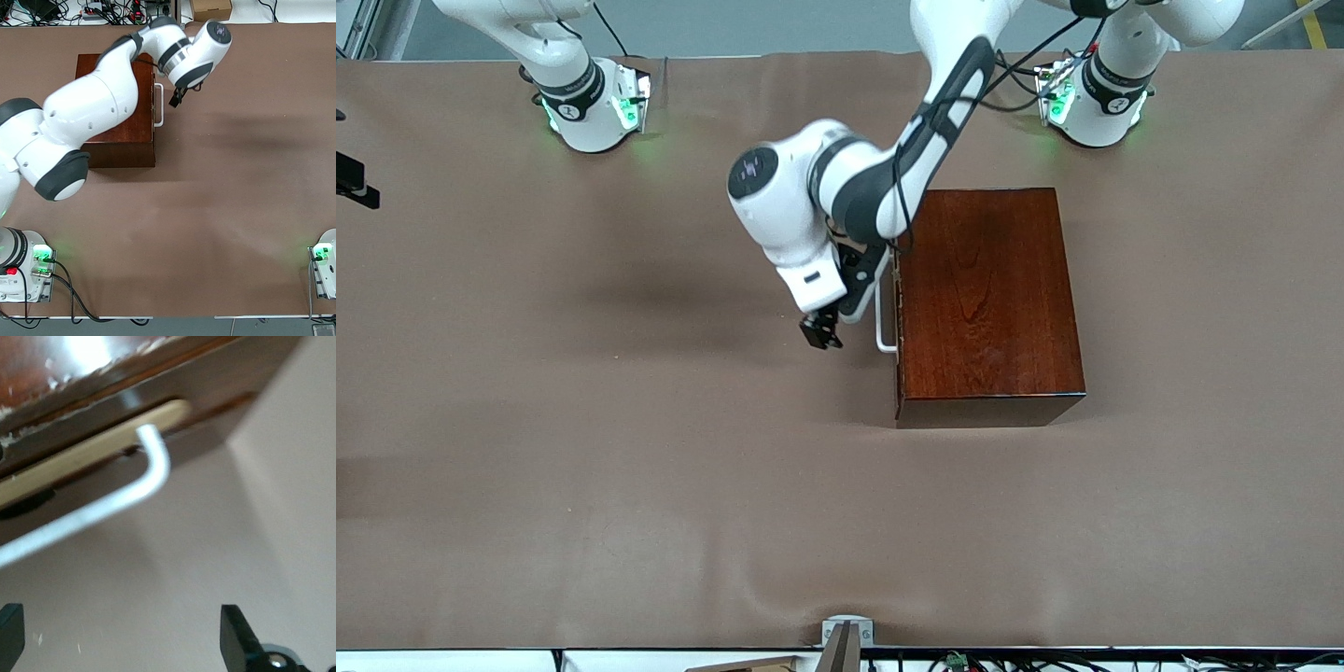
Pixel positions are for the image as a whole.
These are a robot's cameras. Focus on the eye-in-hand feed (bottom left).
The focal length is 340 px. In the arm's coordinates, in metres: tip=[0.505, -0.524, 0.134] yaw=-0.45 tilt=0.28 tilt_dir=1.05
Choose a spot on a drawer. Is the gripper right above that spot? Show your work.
Drawer: at (36, 470)
Where the gripper would land: (129, 594)
Offset right in the picture ~ -0.037 m
Offset up in the picture ~ 0.071 m
Picture right, in the arm's axes = (cos(yaw), sin(yaw)) = (cos(-0.45), sin(-0.45)) = (0.900, -0.435)
Picture up, in the arm's axes = (-sin(yaw), cos(yaw)) = (0.435, 0.900)
Move = offset right * picture right + offset up * picture up = -0.037 * (0.900, -0.435) + 0.071 * (0.435, 0.900) = (-0.002, 0.080) m
New position = tip + move = (0.505, -0.524) + (-0.002, 0.080) = (0.503, -0.444) m
Length of the move = sqrt((-0.002)**2 + 0.080**2) = 0.080 m
Lined up (within 0.02 m)? 0.080 >= 0.02, so no
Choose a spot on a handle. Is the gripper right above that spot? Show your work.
Handle: at (79, 522)
Where the gripper would land: (129, 594)
Offset right in the picture ~ -0.018 m
Offset up in the picture ~ 0.047 m
Picture right, in the arm's axes = (cos(yaw), sin(yaw)) = (cos(-0.45), sin(-0.45)) = (0.900, -0.435)
Picture up, in the arm's axes = (-sin(yaw), cos(yaw)) = (0.435, 0.900)
Move = offset right * picture right + offset up * picture up = -0.018 * (0.900, -0.435) + 0.047 * (0.435, 0.900) = (0.004, 0.050) m
New position = tip + move = (0.505, -0.524) + (0.004, 0.050) = (0.509, -0.474) m
Length of the move = sqrt(0.004**2 + 0.050**2) = 0.050 m
Lined up (within 0.02 m)? 0.050 >= 0.02, so no
